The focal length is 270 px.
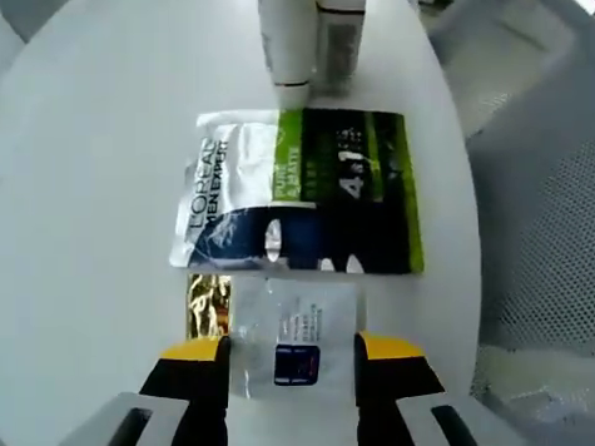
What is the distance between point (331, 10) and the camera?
0.113m

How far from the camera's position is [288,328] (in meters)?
0.123

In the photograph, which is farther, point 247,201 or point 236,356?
point 247,201

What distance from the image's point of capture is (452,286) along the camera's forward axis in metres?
0.150

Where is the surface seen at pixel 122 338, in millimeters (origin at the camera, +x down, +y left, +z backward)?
(82, 122, -144)

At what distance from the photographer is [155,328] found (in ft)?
0.480

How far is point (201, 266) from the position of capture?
0.515 feet

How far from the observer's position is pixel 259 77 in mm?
200

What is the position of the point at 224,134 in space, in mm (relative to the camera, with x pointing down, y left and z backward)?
(-65, 53, -183)

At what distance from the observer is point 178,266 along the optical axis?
0.157m

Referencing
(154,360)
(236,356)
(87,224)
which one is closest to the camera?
(236,356)

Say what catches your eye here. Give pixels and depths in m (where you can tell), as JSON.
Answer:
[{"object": "gold sachet", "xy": [209, 305], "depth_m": 0.151}, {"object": "white table", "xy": [70, 165], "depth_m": 0.187}, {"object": "clear bottle", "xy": [340, 30]}, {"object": "small clear sachet", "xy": [294, 332]}, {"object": "white mesh chair", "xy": [565, 228]}]

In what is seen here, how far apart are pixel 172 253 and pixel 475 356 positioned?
0.218m

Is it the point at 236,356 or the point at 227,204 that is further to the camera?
the point at 227,204

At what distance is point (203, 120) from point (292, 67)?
8.7 centimetres

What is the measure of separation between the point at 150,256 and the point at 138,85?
0.595 feet

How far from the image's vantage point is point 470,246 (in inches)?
6.16

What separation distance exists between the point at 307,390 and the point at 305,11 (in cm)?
19.4
